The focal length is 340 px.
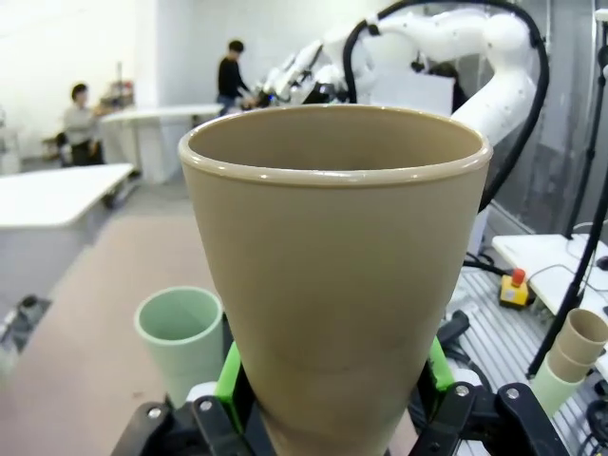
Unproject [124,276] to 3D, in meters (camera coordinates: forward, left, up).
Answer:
(0.631, 0.345, -0.083)

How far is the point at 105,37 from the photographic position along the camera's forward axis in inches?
121.98

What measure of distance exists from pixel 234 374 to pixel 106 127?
145.91 inches

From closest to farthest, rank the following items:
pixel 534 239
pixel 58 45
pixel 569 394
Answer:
pixel 569 394 → pixel 534 239 → pixel 58 45

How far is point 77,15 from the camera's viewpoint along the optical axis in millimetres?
2896

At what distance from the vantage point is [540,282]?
2.578 ft

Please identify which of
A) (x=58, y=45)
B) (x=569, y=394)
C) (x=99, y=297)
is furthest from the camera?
(x=58, y=45)

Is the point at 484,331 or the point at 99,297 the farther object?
the point at 484,331

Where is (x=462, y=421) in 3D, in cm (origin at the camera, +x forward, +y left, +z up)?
(8.4, -4.9, -5.5)

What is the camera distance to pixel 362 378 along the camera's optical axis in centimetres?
9.0

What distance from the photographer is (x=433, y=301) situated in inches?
3.22

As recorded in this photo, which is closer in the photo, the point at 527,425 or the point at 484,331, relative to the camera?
the point at 527,425

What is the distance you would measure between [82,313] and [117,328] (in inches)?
3.44

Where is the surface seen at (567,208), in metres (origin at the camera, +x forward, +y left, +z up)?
(1.973, -1.975, 0.198)

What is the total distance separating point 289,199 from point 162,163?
355.1 centimetres

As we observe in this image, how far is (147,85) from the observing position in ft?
9.575

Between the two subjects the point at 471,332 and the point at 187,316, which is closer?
the point at 187,316

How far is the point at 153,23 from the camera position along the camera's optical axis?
8.650 feet

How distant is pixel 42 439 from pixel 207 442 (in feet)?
1.321

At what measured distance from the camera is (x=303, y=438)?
0.115 meters

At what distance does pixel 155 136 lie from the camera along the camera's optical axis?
3.134 metres

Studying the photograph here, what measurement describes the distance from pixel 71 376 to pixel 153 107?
10.506ft

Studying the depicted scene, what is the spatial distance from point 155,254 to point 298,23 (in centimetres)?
393.7
